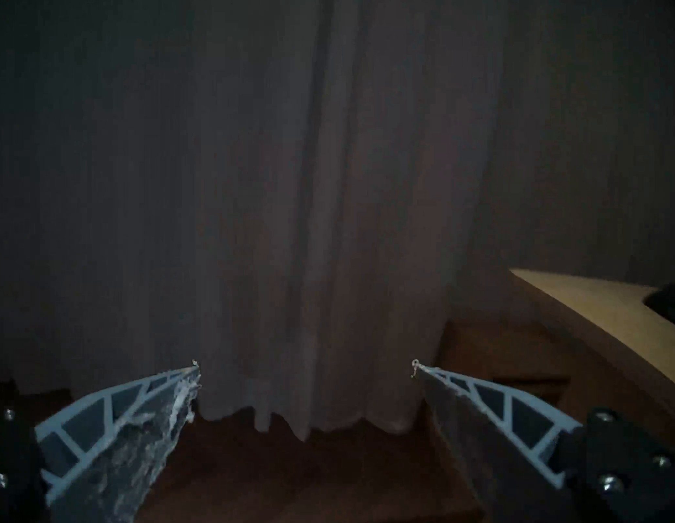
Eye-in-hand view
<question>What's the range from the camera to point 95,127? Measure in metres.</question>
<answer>0.680 metres</answer>
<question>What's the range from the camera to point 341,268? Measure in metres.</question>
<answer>0.862 metres</answer>
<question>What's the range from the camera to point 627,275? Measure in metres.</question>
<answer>1.054 metres</answer>
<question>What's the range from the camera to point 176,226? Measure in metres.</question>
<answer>0.806 metres</answer>
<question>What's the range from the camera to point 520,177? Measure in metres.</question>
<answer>0.905 metres</answer>
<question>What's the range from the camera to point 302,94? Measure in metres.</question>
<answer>0.725 metres</answer>
